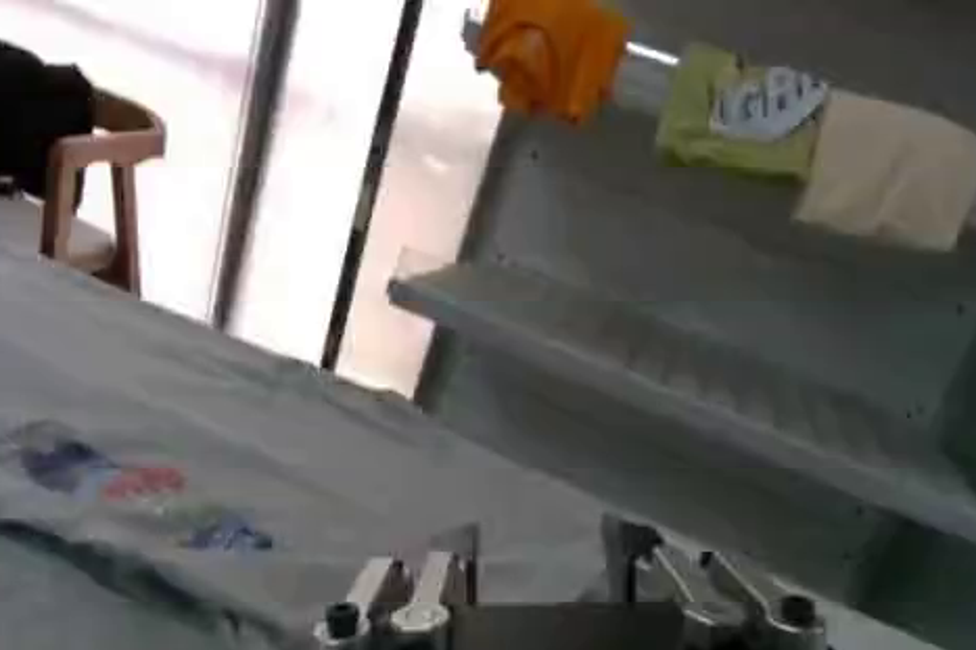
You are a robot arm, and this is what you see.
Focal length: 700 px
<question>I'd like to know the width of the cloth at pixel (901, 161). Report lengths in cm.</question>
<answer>approx. 18.6 centimeters</answer>
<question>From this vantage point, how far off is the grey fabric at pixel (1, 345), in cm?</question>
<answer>approx. 37.2 centimeters</answer>
